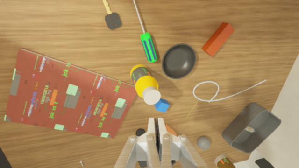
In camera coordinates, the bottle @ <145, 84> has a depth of 27.5 centimeters.
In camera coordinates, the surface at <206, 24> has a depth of 34.9 centimeters.
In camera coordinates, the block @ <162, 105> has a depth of 38.8 centimeters.
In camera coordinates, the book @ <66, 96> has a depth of 32.5 centimeters.
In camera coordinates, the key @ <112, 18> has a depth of 29.1 centimeters.
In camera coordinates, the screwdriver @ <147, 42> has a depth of 31.0 centimeters.
